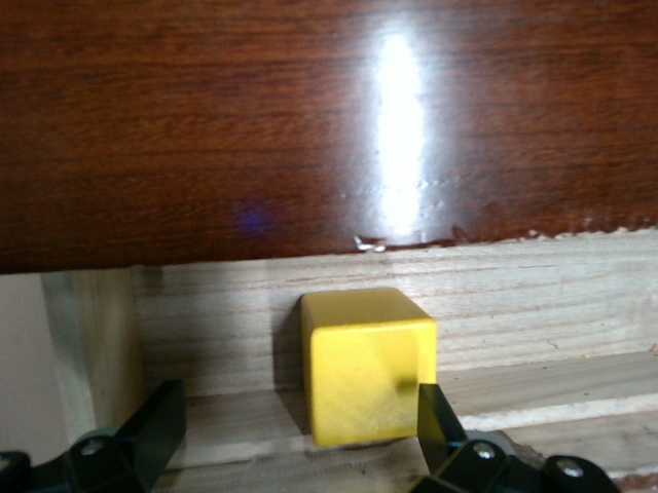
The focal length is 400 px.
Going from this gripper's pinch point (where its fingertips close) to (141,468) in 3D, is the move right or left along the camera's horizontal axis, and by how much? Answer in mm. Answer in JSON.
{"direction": "left", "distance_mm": 45}

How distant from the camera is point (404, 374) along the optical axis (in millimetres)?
155

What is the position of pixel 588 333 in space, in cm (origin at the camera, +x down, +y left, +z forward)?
(4.8, -14.5, 22.2)

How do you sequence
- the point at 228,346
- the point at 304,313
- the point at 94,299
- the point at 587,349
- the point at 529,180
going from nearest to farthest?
the point at 529,180, the point at 94,299, the point at 304,313, the point at 228,346, the point at 587,349

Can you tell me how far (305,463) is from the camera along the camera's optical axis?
15.7 centimetres

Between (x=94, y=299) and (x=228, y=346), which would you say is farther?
(x=228, y=346)

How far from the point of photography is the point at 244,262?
7.47 inches

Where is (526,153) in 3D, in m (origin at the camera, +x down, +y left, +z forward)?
(-0.026, -0.053, 0.107)

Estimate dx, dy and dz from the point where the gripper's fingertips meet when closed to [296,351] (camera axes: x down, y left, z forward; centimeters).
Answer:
(-0.8, 0.7, 3.6)

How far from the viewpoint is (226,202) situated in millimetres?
98

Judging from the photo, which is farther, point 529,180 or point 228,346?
point 228,346

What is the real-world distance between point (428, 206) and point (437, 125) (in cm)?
2.1

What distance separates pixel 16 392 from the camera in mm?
206

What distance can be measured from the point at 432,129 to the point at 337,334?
0.082 metres

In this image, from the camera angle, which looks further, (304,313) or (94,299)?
(304,313)

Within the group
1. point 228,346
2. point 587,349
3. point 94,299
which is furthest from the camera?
point 587,349

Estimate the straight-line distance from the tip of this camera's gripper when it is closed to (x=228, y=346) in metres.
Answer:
0.051

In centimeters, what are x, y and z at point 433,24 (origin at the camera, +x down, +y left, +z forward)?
(-5.6, -2.6, 9.9)

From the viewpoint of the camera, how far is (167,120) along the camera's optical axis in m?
0.094

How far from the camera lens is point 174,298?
0.615 feet

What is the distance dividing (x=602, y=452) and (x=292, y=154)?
0.578 feet

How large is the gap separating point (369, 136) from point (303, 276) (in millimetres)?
105

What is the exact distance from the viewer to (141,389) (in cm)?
18.3

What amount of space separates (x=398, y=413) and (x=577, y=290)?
0.430 ft

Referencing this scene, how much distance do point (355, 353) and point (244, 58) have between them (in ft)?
0.351

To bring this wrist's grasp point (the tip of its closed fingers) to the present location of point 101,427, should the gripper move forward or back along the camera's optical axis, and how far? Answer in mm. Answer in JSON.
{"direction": "back", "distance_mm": 25}

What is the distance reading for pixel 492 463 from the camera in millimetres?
99
